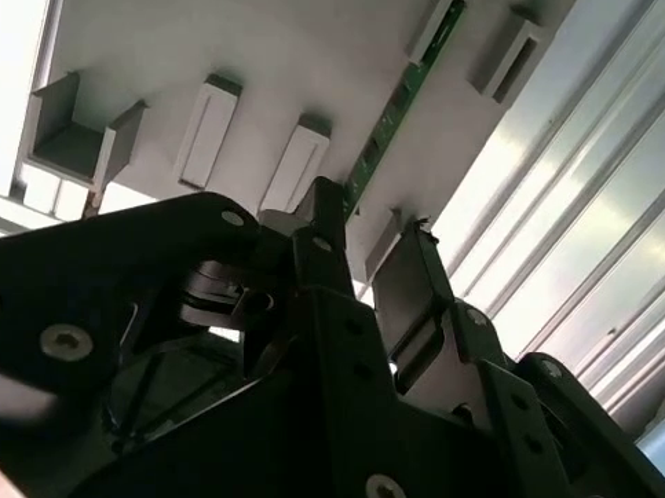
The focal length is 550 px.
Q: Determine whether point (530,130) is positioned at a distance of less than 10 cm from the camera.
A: No
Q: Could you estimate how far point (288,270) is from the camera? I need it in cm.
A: Around 11.0 cm
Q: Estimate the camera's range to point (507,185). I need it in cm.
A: Around 29.4 cm
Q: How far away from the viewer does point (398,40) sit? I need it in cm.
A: Around 25.0 cm
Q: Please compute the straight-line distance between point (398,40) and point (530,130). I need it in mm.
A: Around 84 mm
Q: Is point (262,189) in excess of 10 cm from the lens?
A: Yes
